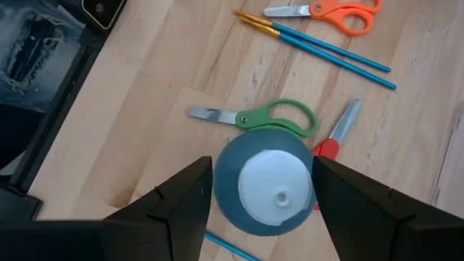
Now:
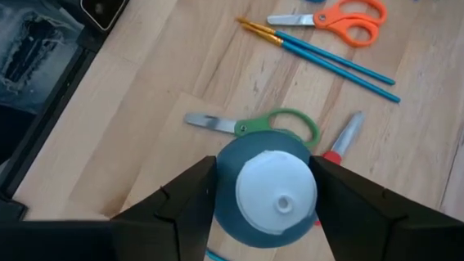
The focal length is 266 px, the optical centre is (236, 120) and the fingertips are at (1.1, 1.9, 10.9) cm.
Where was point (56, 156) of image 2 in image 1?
[65, 153]
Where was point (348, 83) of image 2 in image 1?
[344, 71]
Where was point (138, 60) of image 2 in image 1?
[140, 57]
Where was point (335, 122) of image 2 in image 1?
[333, 110]
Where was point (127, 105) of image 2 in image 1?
[130, 101]
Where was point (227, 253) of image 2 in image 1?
[232, 237]
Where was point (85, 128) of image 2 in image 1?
[92, 125]
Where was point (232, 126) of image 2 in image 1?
[233, 118]
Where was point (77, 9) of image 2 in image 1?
[78, 9]
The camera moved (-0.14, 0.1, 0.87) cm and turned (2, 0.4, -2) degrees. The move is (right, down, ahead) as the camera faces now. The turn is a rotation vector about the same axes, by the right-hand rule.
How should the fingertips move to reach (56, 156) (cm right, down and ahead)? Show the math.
Same point in image 1: (65, 153)
Lens distortion: small
With the camera's turn undone = (65, 153) rotated by (-2, -0.4, 2) degrees = (60, 157)
Disparity in x = 60 - 56 = 4 px, too small to triangulate
Depth by eye ≈ 23.7 cm
Right of the camera ≈ -16.3 cm
Down from the camera ≈ 3.3 cm
From the fingertips = (right, down, depth) - fingertips = (-16.3, 3.3, 23.7) - (1.1, 1.9, 10.9) = (-17.4, 1.4, 12.8) cm
Between the fingers? no
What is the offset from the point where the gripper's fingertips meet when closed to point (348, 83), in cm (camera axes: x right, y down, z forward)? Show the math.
Same point in image 1: (344, 71)
Lens distortion: small
With the camera's turn undone = (344, 71) rotated by (-2, -0.4, 2) degrees = (343, 84)
Disparity in x = 343 - 348 = -5 px, too small to triangulate
Depth by eye ≈ 26.2 cm
Right of the camera = (x - centre x) × depth / focal length = (348 - 236) × 26.2 / 266 = 11.0 cm
Down from the camera = (y - centre y) × depth / focal length = (83 - 120) × 26.2 / 266 = -3.6 cm
From the fingertips = (right, down, depth) - fingertips = (11.0, -3.6, 26.2) - (1.1, 1.9, 10.9) = (9.9, -5.5, 15.3) cm
Between the fingers? no
